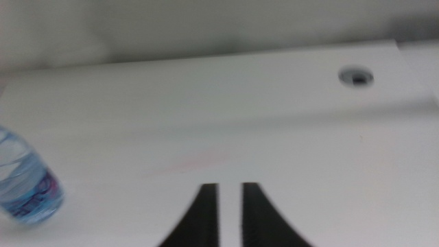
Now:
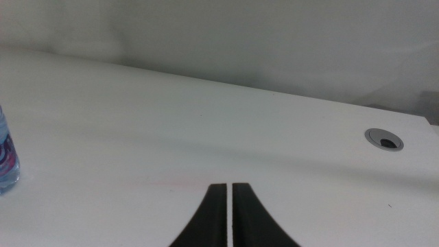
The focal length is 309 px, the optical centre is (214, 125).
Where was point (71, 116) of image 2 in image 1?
[85, 128]
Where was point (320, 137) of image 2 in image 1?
[298, 90]
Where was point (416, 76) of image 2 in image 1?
[380, 4]
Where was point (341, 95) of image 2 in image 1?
[315, 39]
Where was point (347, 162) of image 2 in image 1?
[323, 109]
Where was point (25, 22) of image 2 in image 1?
[15, 48]
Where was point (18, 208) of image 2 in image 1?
[73, 217]
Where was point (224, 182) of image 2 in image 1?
[223, 155]
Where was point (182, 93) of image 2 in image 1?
[172, 78]
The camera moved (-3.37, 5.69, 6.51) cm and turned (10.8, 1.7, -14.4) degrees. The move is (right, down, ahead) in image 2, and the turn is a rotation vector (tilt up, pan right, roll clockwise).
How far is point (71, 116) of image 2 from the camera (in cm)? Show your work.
Match in image 1: (85, 128)
Lens distortion: small
With the camera's turn undone = (85, 128) rotated by (-10.8, -1.7, 14.4) degrees = (69, 152)
Parallax in y = 152 - 116 = 36 px
Pixels from centre = 152 - 125 = 27 px
Depth = (focal length × move down - pixels from centre × move ahead) / parallax = (309 × 5.69 - 27 × 6.51) / 36 = (1758.21 - 175.77) / 36 = 1582.44 / 36 = 44.0 cm
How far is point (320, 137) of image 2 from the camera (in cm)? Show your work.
Match in image 1: (298, 90)
Lens distortion: small
With the camera's turn undone = (298, 90) rotated by (-10.8, -1.7, 14.4) degrees = (287, 169)
Parallax in x = 287 - 320 = -33 px
Pixels from centre = 287 - 214 = 73 px
Depth = (focal length × move right - pixels from centre × move ahead) / parallax = (309 × (-3.37) - 73 × 6.51) / (-33) = (-1041.33 - 475.23) / (-33) = -1516.56 / (-33) = 46.0 cm
